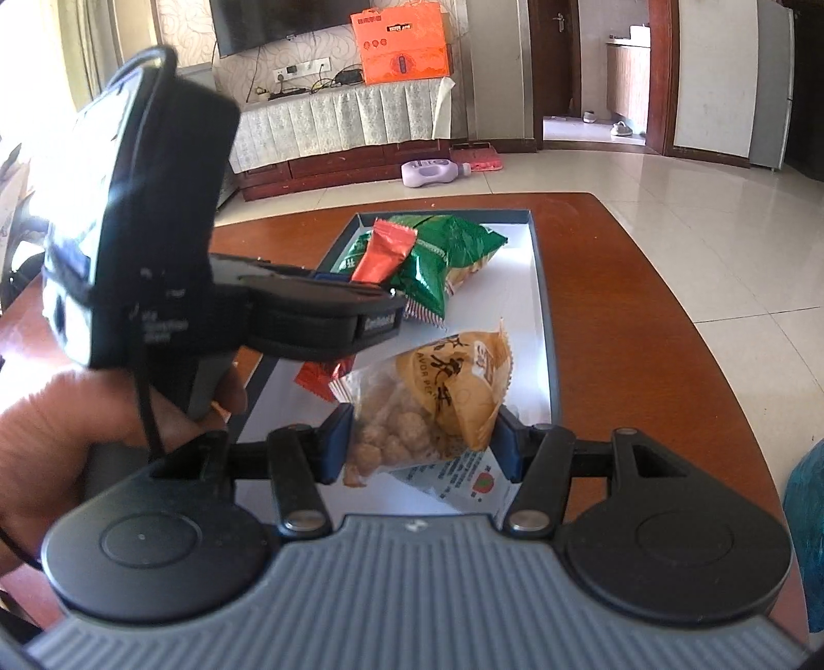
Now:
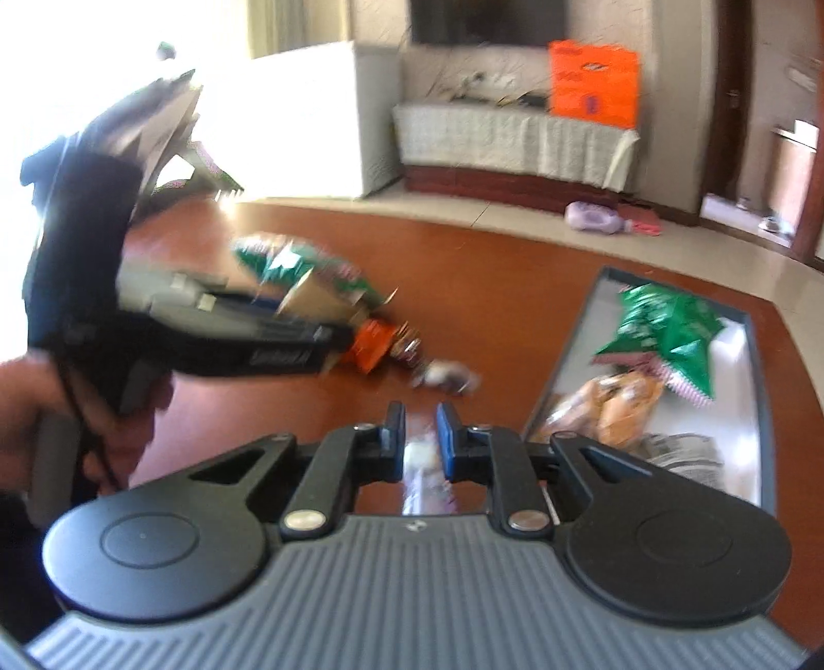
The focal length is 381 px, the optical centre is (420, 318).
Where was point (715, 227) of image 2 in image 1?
[561, 145]
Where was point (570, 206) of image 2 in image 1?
[403, 168]
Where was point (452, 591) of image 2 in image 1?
on the gripper
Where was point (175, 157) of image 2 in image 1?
[22, 240]
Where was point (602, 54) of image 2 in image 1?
[404, 13]
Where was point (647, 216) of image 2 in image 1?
[485, 154]
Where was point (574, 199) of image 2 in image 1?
[406, 159]
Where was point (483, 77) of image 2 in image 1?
[295, 68]
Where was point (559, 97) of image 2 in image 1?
[369, 66]
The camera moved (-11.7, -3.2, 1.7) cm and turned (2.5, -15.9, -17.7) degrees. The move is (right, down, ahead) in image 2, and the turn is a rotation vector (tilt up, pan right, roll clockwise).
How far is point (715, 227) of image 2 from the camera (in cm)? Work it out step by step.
Match in image 1: (561, 145)
Lens distortion: too large to triangulate
Depth by eye ≈ 176.6 cm
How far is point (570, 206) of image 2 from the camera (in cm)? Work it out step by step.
Match in image 1: (403, 168)
Lens distortion: too large to triangulate
Depth by eye ≈ 169.8 cm
